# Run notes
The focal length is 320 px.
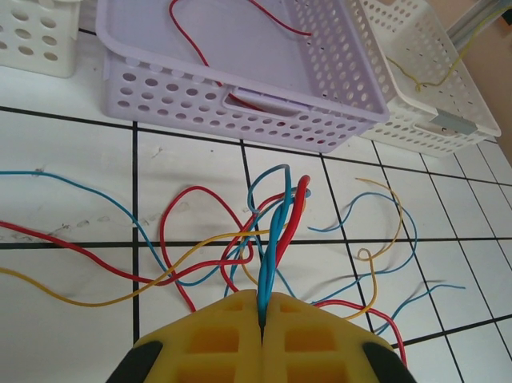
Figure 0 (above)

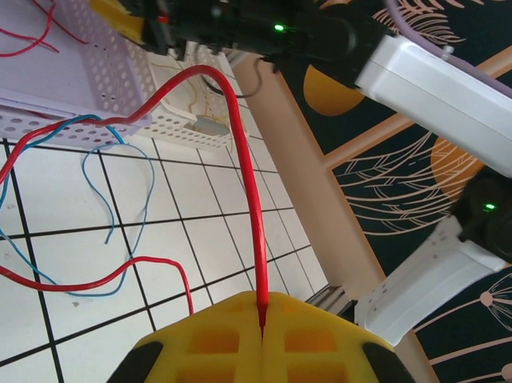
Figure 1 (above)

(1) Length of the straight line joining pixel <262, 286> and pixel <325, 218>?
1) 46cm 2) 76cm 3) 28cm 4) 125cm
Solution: 2
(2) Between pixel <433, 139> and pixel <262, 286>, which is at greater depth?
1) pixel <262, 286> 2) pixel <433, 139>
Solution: 2
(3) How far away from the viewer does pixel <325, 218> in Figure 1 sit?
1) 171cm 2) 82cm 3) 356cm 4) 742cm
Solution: 2
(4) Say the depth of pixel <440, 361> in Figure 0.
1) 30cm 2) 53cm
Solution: 1
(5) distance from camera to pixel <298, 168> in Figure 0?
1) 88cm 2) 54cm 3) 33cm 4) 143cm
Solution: 3
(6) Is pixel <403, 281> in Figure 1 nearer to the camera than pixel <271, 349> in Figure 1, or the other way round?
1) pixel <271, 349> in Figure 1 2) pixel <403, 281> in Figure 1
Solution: 1
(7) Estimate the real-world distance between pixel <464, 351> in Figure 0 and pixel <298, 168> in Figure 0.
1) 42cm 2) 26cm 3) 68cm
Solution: 2
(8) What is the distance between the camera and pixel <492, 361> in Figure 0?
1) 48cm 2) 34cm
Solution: 2
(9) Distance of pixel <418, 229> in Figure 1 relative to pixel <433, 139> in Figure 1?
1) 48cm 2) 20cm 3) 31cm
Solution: 2
